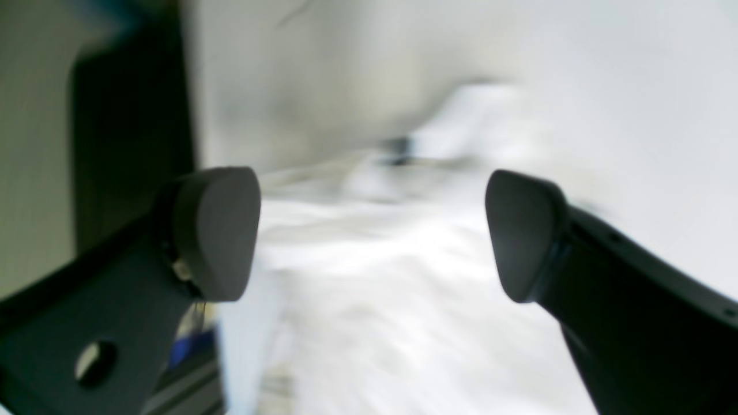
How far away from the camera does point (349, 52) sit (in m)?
0.252

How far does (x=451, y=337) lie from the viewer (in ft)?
0.745

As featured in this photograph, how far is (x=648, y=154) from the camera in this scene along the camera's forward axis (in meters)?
0.215

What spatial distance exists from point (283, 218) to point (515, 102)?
0.624 ft

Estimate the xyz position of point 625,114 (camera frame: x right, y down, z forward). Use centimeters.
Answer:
(17.8, -6.5, 21.8)

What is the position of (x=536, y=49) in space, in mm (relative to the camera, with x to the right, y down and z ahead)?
(121, -115, 228)

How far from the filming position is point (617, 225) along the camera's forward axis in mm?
217

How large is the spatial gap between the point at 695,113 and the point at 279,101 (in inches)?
11.82

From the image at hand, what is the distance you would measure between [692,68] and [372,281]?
0.872 ft

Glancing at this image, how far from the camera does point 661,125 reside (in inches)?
8.43

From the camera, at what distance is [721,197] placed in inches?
8.18

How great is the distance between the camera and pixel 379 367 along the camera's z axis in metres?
0.236

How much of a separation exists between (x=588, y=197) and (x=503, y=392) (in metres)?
0.148

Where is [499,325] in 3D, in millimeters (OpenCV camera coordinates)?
(91, 83, 221)

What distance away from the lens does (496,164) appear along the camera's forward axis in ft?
0.733

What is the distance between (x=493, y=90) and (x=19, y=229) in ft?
5.756

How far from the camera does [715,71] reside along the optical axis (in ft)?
0.687

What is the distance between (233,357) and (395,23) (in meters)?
0.297
